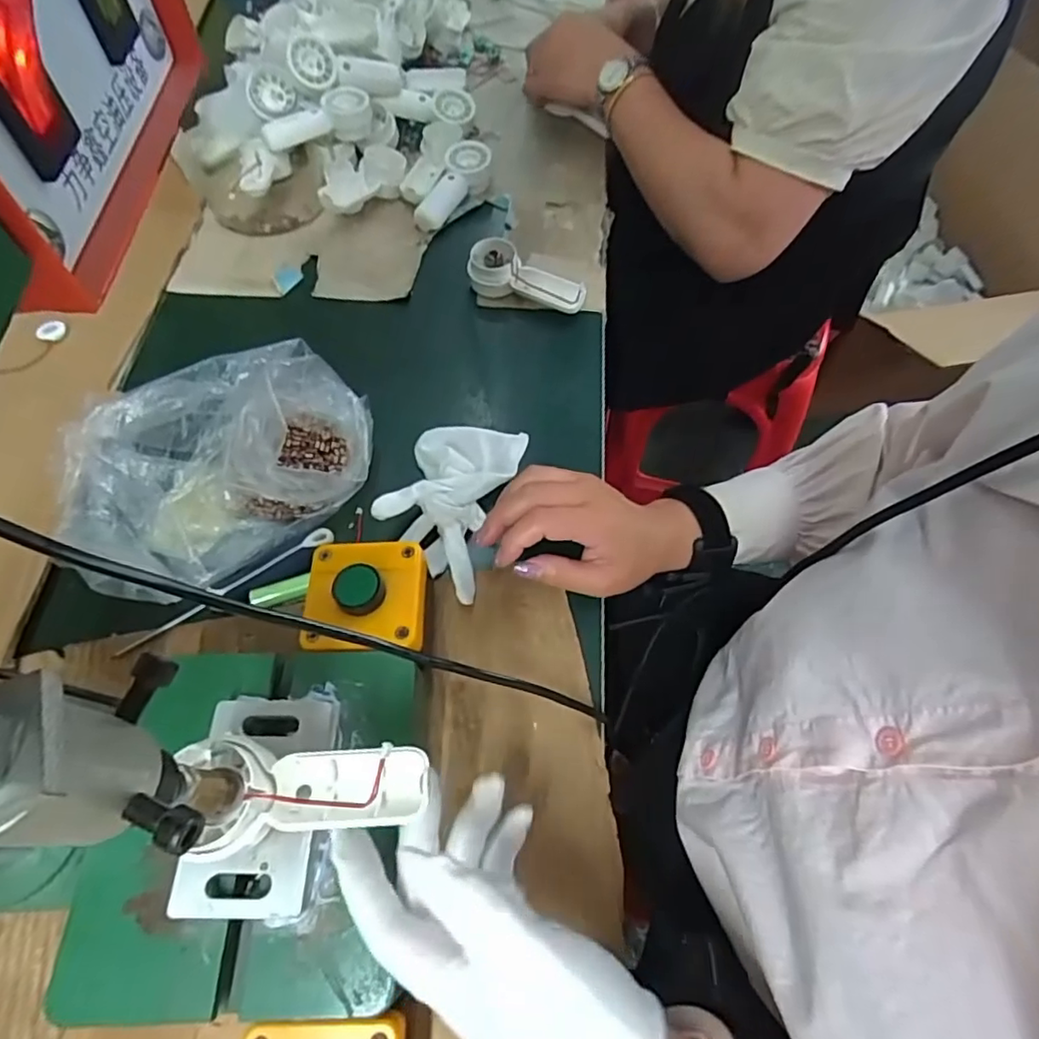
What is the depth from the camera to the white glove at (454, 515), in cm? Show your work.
Edges: (523, 433), (463, 605)
True size across the view ≈ 13.2 cm
Size in pixels = √((523 − 463)² + (605 − 433)²) = 182 px
Focal length ≈ 600 px
Distance from the camera = focal length × true size / size in pixels = 600 × 13.2 / 182 = 43.5 cm
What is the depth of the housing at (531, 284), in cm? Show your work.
Edges: (466, 266), (586, 290)
True size across the view ≈ 11.0 cm
Size in pixels = √((586 − 466)² + (290 − 266)²) = 122 px
Distance from the camera = focal length × true size / size in pixels = 600 × 11.0 / 122 = 54.1 cm
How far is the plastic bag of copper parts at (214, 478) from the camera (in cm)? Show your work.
Edges: (57, 536), (369, 409)
True size across the view ≈ 23.8 cm
Size in pixels = √((369 − 57)² + (536 − 409)²) = 337 px
Distance from the camera = focal length × true size / size in pixels = 600 × 23.8 / 337 = 42.4 cm
